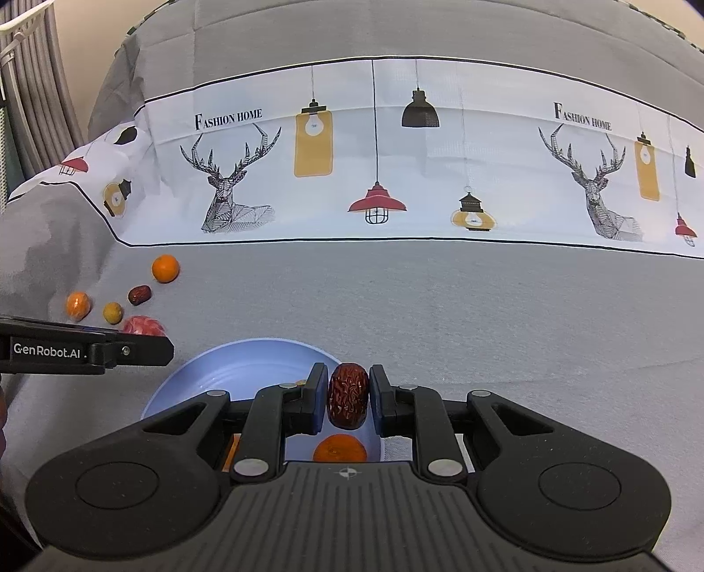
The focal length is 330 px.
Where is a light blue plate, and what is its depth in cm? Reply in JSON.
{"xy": [245, 366], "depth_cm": 27.9}
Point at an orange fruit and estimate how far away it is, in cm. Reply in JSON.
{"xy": [341, 447], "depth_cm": 20.4}
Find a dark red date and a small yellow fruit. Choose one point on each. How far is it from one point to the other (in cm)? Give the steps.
Dark red date: at (348, 390), depth ≈ 12.7 cm
Small yellow fruit: at (113, 312), depth ≈ 33.3 cm
Difference in the image plane ≈ 29.2 cm
Depth difference = 33.3 - 12.7 = 20.6 cm
Total distance = sqrt(difference in the image plane^2 + depth difference^2) = sqrt(29.2^2 + 20.6^2) = 35.7 cm
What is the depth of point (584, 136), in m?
0.401
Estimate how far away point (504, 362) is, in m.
0.271
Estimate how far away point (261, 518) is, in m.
0.043
